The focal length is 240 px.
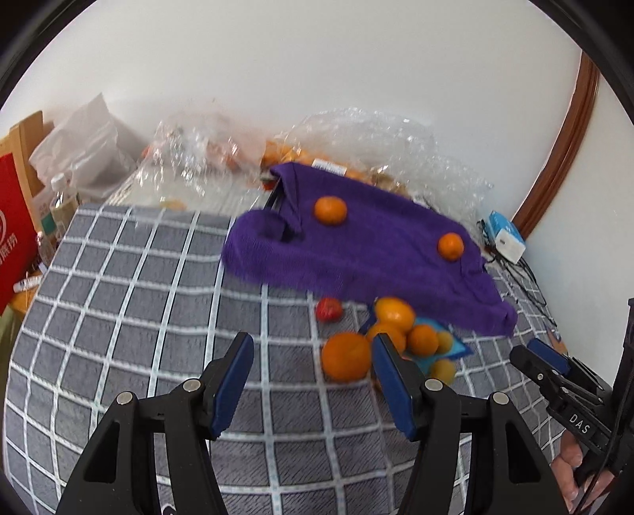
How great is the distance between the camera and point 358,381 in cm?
18.0

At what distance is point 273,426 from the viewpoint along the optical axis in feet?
0.460

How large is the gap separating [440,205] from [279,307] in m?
0.378

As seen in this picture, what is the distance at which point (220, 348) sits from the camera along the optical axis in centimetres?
16.8

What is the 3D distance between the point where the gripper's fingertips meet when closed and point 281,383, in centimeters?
6.1

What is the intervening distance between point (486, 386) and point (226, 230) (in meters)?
0.342

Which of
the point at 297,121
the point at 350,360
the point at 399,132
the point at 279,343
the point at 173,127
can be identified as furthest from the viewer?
the point at 297,121

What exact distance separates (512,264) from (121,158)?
0.910 metres

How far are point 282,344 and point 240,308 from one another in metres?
0.047

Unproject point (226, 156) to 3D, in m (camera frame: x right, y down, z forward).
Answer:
(-0.117, -0.160, 0.287)

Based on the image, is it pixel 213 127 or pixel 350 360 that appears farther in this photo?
pixel 213 127

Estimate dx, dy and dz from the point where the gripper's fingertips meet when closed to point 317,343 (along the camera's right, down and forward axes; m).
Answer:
(0.004, 0.021, 0.066)

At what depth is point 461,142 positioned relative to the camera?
1.390ft

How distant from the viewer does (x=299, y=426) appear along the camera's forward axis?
0.145 metres

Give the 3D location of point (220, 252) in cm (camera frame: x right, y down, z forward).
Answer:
(-9.3, -2.3, 23.0)

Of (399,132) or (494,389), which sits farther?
(399,132)

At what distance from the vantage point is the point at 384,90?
1.176 feet

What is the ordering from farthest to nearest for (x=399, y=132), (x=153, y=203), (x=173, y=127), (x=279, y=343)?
(x=399, y=132)
(x=173, y=127)
(x=153, y=203)
(x=279, y=343)

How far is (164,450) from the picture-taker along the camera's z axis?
10.4 cm

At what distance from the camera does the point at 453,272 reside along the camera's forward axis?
32.0cm

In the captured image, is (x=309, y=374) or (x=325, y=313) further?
(x=325, y=313)

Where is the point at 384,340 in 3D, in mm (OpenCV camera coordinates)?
(31, 29, 101)

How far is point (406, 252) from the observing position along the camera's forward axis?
0.314 m

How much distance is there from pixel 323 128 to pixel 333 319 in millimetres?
333

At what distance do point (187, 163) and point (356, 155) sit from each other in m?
0.294

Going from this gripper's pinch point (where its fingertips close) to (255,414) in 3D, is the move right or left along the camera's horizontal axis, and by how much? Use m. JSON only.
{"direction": "left", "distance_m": 0.039}

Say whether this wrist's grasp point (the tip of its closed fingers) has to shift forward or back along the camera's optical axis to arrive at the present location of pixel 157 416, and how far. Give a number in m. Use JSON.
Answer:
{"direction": "back", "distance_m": 0.075}
